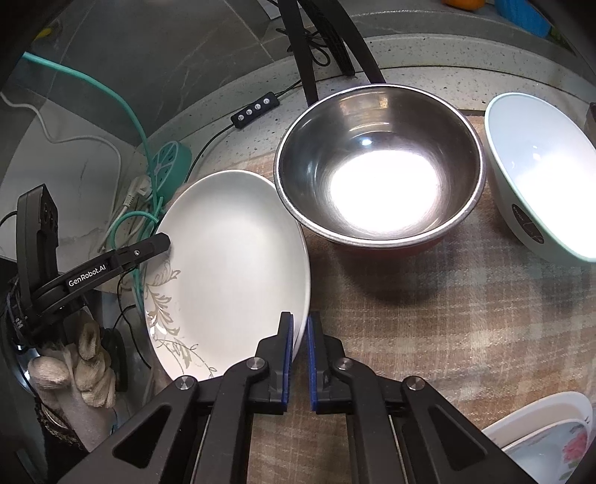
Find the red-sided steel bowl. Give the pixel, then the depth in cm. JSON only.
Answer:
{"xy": [379, 167], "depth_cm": 13.1}

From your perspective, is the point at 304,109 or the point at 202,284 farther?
the point at 304,109

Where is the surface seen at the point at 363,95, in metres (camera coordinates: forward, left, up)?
(0.114, -0.040, 0.103)

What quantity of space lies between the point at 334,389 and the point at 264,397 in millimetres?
24

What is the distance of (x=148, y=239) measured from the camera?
176 millimetres

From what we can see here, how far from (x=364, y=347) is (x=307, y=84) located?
0.760ft

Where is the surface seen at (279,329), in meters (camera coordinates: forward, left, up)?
(0.105, 0.009, -0.033)

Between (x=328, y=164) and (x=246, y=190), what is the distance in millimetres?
64

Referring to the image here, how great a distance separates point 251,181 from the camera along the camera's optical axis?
0.512 ft

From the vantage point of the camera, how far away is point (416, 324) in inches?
4.74

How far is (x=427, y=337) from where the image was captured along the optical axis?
4.54 inches

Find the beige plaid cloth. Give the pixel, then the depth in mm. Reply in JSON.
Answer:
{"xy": [428, 317], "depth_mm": 118}

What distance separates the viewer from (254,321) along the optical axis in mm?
161

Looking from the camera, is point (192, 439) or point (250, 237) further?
point (250, 237)

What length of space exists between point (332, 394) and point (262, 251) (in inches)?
4.58

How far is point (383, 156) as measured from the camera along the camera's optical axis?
0.427ft

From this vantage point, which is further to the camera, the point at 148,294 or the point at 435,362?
the point at 148,294

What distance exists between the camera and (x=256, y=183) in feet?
0.507

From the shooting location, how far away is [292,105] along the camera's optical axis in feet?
0.811
